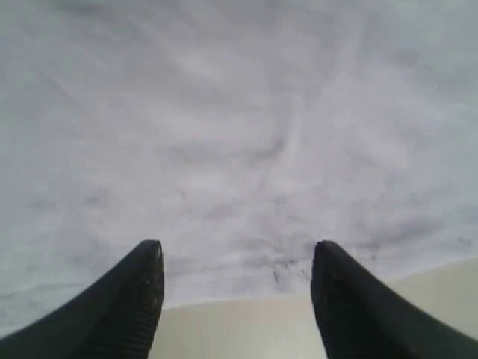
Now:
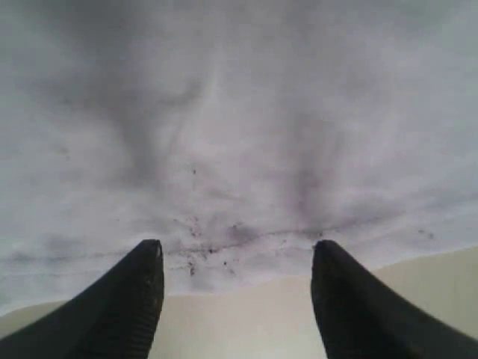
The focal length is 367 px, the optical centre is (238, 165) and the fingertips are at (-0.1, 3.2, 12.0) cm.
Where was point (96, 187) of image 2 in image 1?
[205, 218]
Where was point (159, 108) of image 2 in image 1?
[252, 159]
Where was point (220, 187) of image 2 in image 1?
[297, 213]
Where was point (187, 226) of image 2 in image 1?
[271, 244]
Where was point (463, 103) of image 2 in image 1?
out of view
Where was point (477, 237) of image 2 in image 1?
out of view
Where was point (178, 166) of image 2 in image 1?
[265, 200]
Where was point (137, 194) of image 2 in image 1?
[235, 222]
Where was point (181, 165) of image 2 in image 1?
[267, 199]
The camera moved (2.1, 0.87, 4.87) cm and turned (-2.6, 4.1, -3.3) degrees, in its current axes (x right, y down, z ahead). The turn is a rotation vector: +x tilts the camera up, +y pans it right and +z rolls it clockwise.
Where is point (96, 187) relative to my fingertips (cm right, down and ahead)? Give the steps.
Match in image 1: (205, 218)
Lens distortion: small
With the camera's turn undone = (205, 218) rotated by (2.6, -4.1, 3.3) degrees = (176, 199)
Shift in x = 176 − 96 = 80 px
Pixels from centre = 176 − 238 = -62 px
Depth = (focal length × move right − pixels from centre × move ahead) ÷ shift = (367 × 2.1 − (-62) × 4.87) ÷ 80 = (770.7 − (-301.94)) ÷ 80 = 1072.64 ÷ 80 = 13.4 cm
Right of the camera = (x − centre x) × depth ÷ focal length = (96 − 238) × 13.4 ÷ 367 = -5.2 cm
Down from the camera = (y − centre y) × depth ÷ focal length = (187 − 165) × 13.4 ÷ 367 = 0.8 cm
From the fingertips = (right, down, depth) − fingertips = (-5.2, 0.8, 13.4) − (-0.1, 3.2, 12.0) = (-5.1, -2.4, 1.4) cm
Between the fingers? no
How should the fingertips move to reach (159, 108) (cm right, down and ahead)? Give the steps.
Match in image 1: (252, 159)
Lens distortion: small
With the camera's turn undone = (252, 159) rotated by (2.6, -4.1, 3.3) degrees = (227, 142)
Shift in x = 227 − 159 = 68 px
Pixels from centre = 227 − 238 = -11 px
Depth = (focal length × move right − pixels from centre × move ahead) ÷ shift = (367 × 2.1 − (-11) × 4.87) ÷ 68 = (770.7 − (-53.57)) ÷ 68 = 824.27 ÷ 68 = 12.1 cm
Right of the camera = (x − centre x) × depth ÷ focal length = (159 − 238) × 12.1 ÷ 367 = -2.6 cm
Down from the camera = (y − centre y) × depth ÷ focal length = (108 − 165) × 12.1 ÷ 367 = -1.9 cm
From the fingertips = (right, down, depth) − fingertips = (-2.6, -1.9, 12.1) − (-0.1, 3.2, 12.0) = (-2.5, -5.1, 0.1) cm
Between the fingers? no
